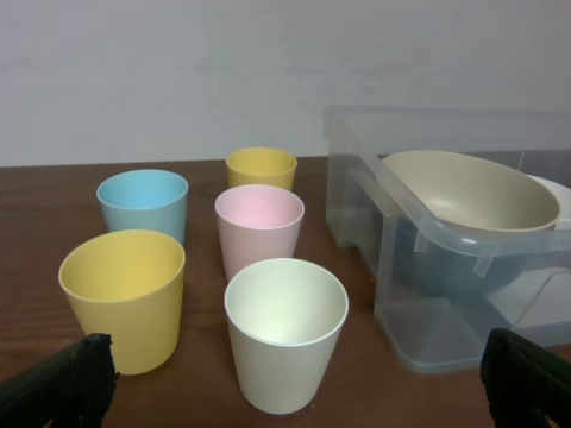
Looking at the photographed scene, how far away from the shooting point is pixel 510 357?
0.082 m

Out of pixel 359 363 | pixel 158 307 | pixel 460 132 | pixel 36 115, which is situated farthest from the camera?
pixel 36 115

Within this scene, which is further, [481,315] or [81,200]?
[81,200]

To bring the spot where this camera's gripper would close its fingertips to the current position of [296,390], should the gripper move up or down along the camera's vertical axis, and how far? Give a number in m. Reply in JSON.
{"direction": "down", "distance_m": 0.079}

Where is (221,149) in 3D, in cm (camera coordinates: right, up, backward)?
(-10.0, 10.2, -60.9)

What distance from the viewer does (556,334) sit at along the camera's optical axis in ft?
1.039

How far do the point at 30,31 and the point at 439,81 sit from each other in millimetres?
583

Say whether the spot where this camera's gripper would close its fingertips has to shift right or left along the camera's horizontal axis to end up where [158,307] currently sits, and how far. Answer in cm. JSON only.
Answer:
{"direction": "left", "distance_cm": 8.3}

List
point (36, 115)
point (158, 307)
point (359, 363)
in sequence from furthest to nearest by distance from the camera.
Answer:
point (36, 115) > point (359, 363) > point (158, 307)

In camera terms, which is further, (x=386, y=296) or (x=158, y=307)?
(x=386, y=296)

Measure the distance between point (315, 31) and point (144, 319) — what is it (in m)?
0.458

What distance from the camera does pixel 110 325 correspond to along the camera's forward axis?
9.43 inches

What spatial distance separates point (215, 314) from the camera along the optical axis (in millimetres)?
343

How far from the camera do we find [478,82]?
63.9 centimetres

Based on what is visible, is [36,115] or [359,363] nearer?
[359,363]

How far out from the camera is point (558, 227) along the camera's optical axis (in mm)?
399

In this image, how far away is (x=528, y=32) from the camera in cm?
61.0

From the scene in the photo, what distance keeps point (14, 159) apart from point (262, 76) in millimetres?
375

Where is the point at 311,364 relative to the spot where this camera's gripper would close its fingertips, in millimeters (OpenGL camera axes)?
(15, -56, -134)

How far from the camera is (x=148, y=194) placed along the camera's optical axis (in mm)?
383

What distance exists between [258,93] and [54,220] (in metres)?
0.321

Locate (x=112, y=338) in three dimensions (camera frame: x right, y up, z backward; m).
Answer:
(-0.112, -0.080, -0.249)

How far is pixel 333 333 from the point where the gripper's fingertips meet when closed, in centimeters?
13.3

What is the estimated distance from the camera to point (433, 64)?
60.5 centimetres

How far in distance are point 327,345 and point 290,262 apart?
2.66 inches

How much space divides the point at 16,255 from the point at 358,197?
13.96 inches

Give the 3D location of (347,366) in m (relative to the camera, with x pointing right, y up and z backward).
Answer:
(0.050, -0.122, -0.306)
